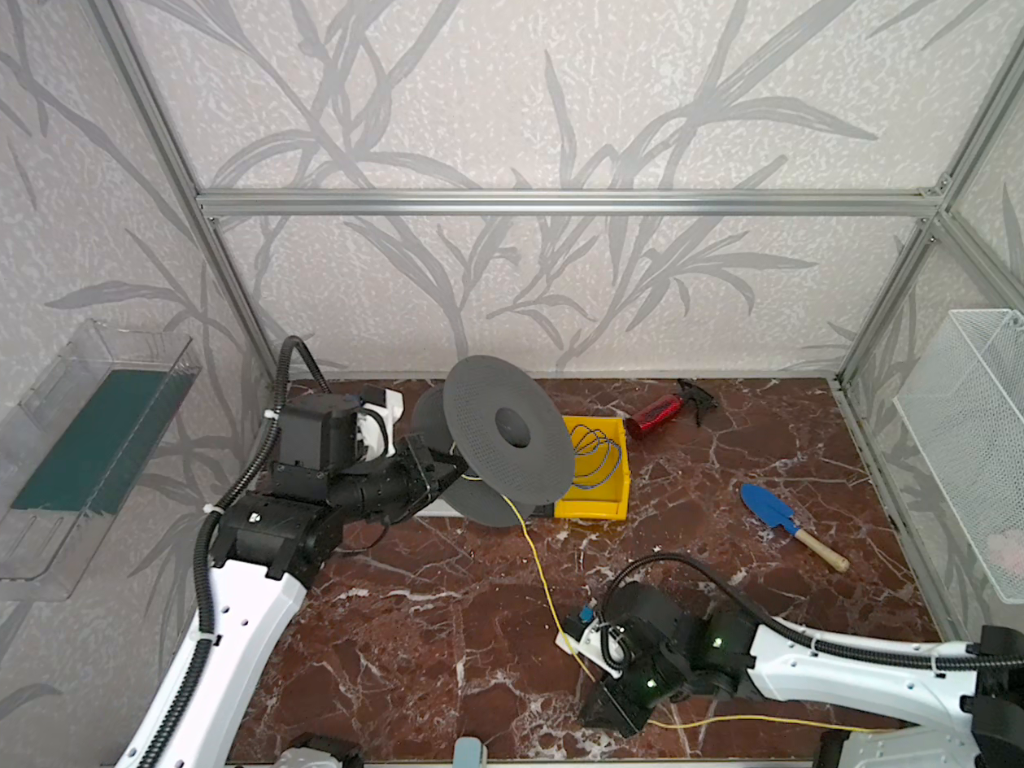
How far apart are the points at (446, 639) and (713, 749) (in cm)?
40.1
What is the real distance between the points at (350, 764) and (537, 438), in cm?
42.3
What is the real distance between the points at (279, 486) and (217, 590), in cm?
10.5
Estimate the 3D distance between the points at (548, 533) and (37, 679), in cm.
68.7
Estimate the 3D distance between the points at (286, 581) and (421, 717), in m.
0.452
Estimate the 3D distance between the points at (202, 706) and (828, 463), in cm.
104.7
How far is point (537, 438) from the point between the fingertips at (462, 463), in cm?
9.6
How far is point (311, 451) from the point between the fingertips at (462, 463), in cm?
22.1
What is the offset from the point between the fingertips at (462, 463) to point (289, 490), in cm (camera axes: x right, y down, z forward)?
-13.0, 1.4, -17.9
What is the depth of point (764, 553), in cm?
98.3
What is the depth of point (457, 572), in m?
0.964
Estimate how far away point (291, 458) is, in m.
0.520
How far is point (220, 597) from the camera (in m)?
0.450
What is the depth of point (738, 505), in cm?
104.4
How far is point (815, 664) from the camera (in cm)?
52.9
